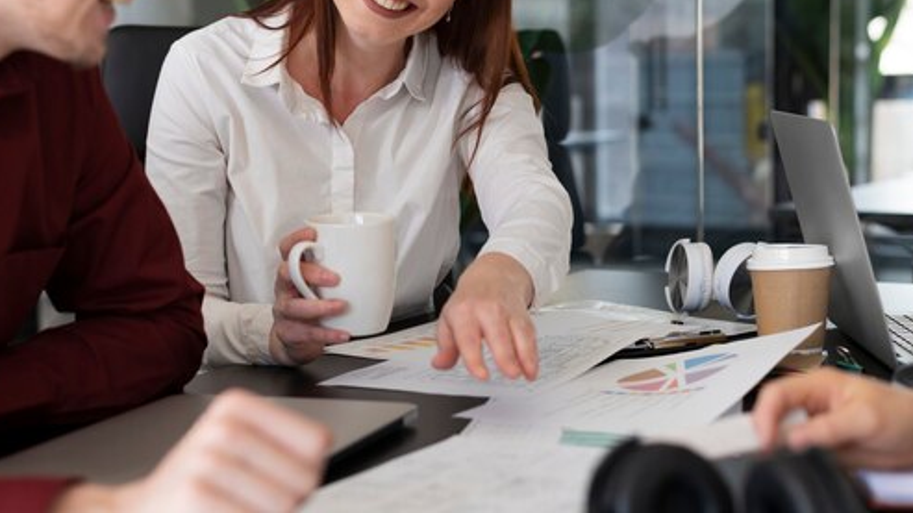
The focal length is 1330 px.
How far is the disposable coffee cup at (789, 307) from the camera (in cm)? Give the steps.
Edge pixels: (789, 244), (789, 370)
Actual span parallel to the image plane ~ 13.7 cm
Apparent span = 370 - 244 = 126 px
Distance = focal length * actual span / apparent span = 1330 * 13.7 / 126 = 144.6 cm
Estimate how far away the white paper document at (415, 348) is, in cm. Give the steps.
Edge pixels: (330, 378), (666, 333)
Actual span parallel to the image plane ~ 34.2 cm
Apparent span = sqrt((666 - 330)**2 + (378 - 333)**2) = 339 px
Distance = focal length * actual span / apparent span = 1330 * 34.2 / 339 = 134.2 cm
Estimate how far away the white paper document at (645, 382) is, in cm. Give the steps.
Edge pixels: (463, 413), (785, 357)
Actual span parallel to the image plane ~ 28.7 cm
Apparent span = sqrt((785 - 463)**2 + (413 - 357)**2) = 327 px
Distance = focal length * actual span / apparent span = 1330 * 28.7 / 327 = 116.7 cm
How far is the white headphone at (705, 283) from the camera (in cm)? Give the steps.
Edge pixels: (669, 249), (754, 249)
Actual span parallel to the image plane ~ 10.2 cm
Apparent span = 754 - 669 = 85 px
Distance = focal length * actual span / apparent span = 1330 * 10.2 / 85 = 159.6 cm
